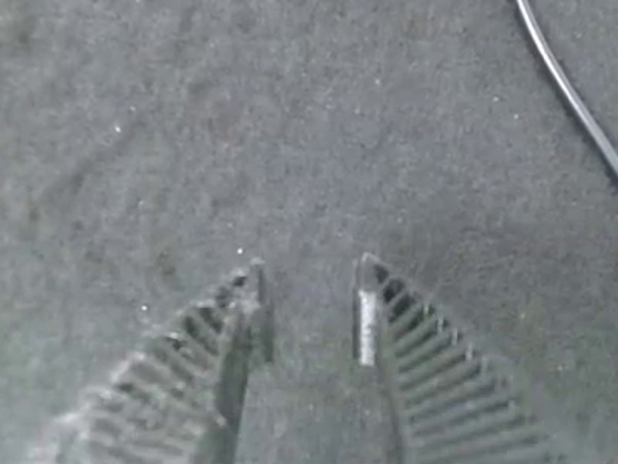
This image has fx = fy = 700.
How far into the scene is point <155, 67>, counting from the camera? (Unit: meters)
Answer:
Approximately 0.155 m.
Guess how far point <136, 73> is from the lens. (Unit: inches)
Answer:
I'd estimate 6.1 in.
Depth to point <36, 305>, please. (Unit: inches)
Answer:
About 6.2 in.
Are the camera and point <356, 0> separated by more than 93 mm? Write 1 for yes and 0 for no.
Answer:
1
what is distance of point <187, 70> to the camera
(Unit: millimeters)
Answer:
Roughly 154 mm from the viewpoint.
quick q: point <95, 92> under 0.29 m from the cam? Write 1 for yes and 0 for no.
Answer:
1
